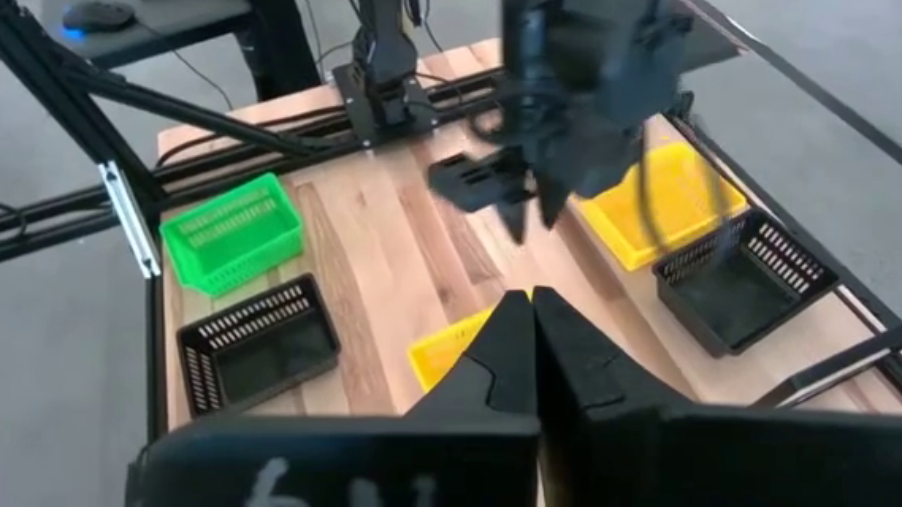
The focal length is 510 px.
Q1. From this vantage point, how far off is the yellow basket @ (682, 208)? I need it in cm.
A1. 63.4 cm

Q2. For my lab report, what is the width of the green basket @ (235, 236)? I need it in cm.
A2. 15.7 cm

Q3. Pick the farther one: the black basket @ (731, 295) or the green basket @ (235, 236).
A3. the green basket

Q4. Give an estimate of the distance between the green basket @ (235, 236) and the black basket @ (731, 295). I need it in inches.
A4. 25.0 in

